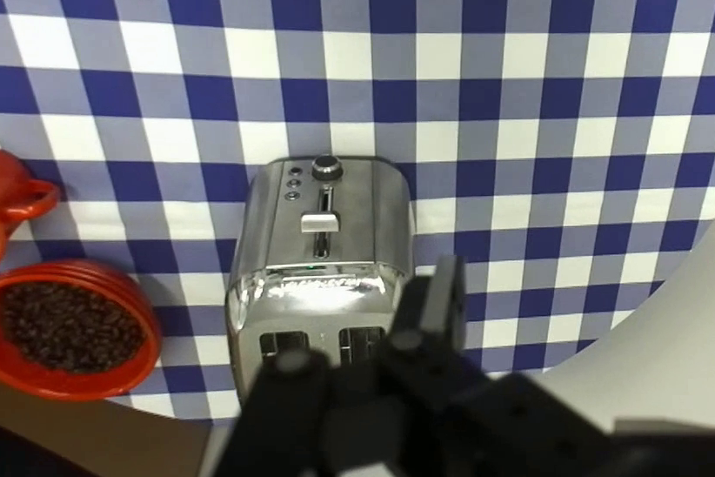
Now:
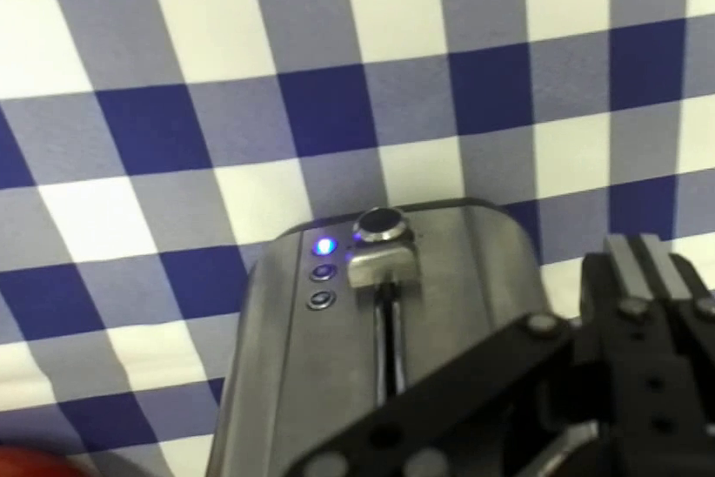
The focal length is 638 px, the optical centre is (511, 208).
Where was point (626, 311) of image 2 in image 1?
on the gripper
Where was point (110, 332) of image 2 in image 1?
[165, 203]
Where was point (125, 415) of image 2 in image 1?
[163, 253]
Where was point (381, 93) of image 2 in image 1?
[334, 95]
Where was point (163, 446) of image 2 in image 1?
[181, 275]
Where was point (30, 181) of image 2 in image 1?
[139, 115]
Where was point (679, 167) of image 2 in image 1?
[497, 156]
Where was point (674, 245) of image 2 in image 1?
[494, 201]
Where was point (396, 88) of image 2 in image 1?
[342, 93]
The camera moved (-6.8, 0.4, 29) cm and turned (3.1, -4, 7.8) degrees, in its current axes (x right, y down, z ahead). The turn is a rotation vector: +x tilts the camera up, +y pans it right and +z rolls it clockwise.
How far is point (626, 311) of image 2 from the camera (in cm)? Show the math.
Match in image 1: it moves with the camera, so can't triangulate
Estimated depth ≈ 12.7 cm
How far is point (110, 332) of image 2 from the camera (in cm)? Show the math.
Match in image 1: (165, 203)
Lens distortion: small
Without the rotation = (165, 203) rotated by (-3.1, 4, -7.8) degrees = (224, 280)
Parallax in x = 224 − 110 = 114 px
Pixels from centre = 224 − 511 = -287 px
Depth = (focal length × move right − pixels from centre × move ahead) / parallax = (638 × (-6.8) − (-287) × 29) / 114 = (-4338.4 − (-8323)) / 114 = 3984.6 / 114 = 35.0 cm
